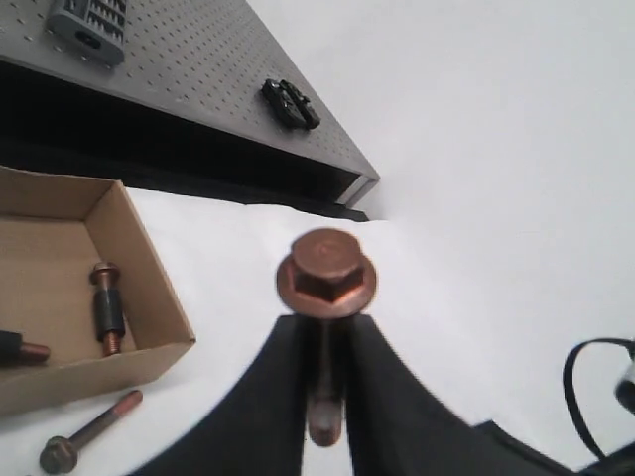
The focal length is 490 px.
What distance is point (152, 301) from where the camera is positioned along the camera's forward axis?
0.348m

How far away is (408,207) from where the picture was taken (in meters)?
0.879

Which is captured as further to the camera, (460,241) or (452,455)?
(460,241)

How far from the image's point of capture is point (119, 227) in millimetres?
374

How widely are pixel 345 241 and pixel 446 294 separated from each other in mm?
763

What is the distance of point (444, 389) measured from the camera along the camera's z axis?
641 millimetres

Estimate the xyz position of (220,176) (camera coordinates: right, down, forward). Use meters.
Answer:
(-0.127, -0.053, 0.640)

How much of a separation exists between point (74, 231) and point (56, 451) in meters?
0.177

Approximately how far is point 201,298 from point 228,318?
0.100 ft

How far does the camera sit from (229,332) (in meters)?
0.432

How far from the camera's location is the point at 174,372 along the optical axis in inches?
14.29

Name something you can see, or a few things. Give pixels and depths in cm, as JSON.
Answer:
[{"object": "copper-coloured bolt", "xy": [326, 281], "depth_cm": 9.2}]

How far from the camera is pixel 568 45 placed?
0.740 m

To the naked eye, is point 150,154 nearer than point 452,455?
No

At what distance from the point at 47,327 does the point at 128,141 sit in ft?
0.820

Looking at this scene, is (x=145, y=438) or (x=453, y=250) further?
(x=453, y=250)

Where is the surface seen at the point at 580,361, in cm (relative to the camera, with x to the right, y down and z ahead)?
(37.0, 20.4, 69.7)

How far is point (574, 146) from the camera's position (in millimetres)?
725
